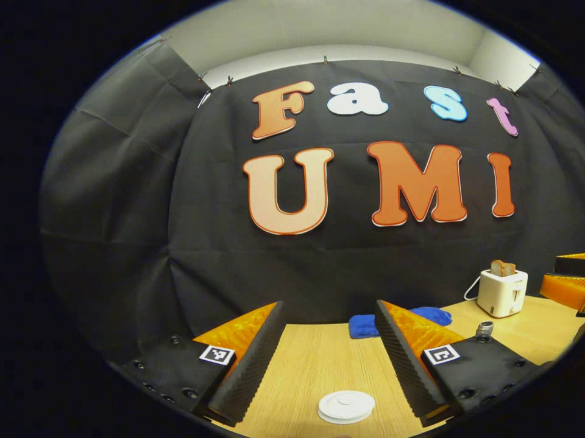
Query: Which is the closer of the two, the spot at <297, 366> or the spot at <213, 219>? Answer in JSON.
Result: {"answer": "spot at <297, 366>"}
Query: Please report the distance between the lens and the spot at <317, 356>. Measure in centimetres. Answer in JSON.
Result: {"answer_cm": 40.8}
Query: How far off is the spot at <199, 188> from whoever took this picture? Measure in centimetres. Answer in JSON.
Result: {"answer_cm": 71.4}
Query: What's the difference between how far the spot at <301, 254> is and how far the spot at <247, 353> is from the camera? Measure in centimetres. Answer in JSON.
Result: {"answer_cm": 57.1}
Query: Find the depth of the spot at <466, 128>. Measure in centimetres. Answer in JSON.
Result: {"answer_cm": 47.2}
